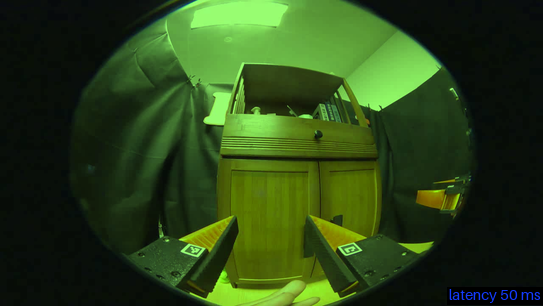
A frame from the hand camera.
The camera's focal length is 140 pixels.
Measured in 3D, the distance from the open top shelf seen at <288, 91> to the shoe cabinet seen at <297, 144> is 478 millimeters.
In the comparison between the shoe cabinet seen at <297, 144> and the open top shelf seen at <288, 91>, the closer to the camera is the shoe cabinet.
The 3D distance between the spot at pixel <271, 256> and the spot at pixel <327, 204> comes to 211 millimeters.
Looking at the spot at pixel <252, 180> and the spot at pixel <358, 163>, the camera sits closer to the spot at pixel <252, 180>.
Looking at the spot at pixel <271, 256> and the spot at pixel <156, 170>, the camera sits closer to the spot at pixel <271, 256>.
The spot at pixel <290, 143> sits 342 millimeters from the camera.
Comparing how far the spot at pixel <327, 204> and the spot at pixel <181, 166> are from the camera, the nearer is the spot at pixel <327, 204>.
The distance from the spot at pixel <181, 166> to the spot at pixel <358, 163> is 743 millimeters.
